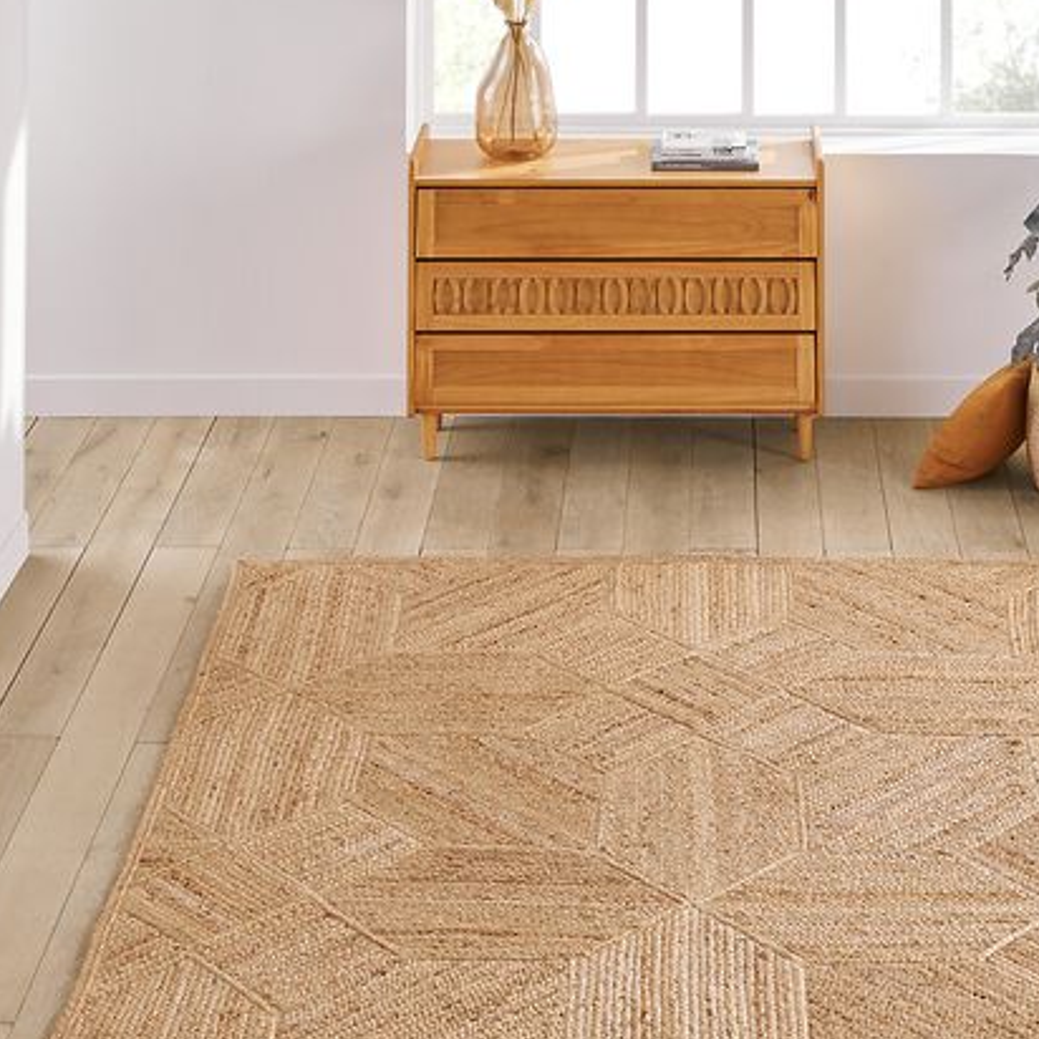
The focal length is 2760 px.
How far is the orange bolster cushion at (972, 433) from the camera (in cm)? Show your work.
Edge pixels: (1030, 368), (915, 488)
Real size ≈ 33.7 cm
Size in pixels = √((1030 - 915)² + (488 - 368)²) = 166 px
Distance = focal length × real size / size in pixels = 2760 × 33.7 / 166 = 560.3 cm
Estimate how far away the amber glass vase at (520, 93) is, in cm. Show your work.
Edge pixels: (513, 21), (513, 163)
Real size ≈ 29.1 cm
Size in pixels = 163 - 21 = 142 px
Distance = focal length × real size / size in pixels = 2760 × 29.1 / 142 = 565.6 cm
